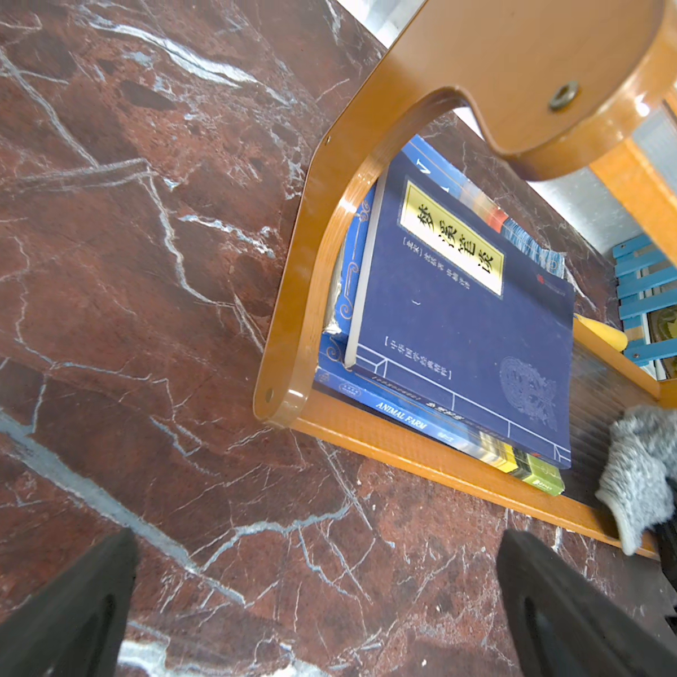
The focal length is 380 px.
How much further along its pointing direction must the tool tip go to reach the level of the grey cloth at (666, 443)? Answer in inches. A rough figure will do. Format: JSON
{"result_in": 8}
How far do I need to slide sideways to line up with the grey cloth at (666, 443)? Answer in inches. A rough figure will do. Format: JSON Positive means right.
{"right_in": 12}
